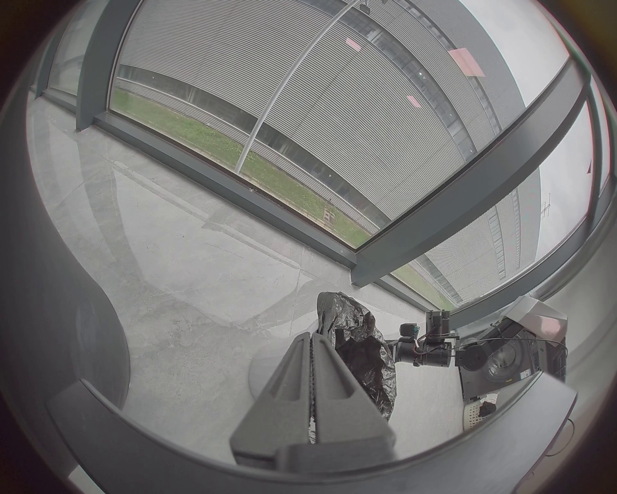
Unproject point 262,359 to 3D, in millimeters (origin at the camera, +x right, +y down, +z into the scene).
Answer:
(-111, 272, 353)

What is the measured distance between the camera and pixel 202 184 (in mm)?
507

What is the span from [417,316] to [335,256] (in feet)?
2.662

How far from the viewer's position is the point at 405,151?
1.493ft

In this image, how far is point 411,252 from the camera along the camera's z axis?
1.816 ft

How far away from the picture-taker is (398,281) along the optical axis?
3.052 feet

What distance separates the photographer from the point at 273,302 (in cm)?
46.1

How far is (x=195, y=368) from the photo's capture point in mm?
258

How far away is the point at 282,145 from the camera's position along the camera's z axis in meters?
0.493

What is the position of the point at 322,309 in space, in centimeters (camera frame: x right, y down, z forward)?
(2.0, 8.7, 22.8)

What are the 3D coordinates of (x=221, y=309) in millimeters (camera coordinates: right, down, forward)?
(-211, 151, 365)

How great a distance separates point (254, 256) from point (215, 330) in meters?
0.246

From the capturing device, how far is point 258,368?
0.333 m

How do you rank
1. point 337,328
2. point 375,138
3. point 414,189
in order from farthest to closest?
1. point 414,189
2. point 375,138
3. point 337,328

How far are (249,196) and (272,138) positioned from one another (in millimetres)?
214

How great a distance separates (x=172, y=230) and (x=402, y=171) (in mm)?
750

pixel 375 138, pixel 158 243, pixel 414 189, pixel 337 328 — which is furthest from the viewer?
pixel 414 189

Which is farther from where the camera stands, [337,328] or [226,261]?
[226,261]

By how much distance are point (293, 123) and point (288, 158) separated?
0.118 m

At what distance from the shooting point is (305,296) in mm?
544

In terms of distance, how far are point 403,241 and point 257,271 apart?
0.533m

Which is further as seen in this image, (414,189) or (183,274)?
(414,189)
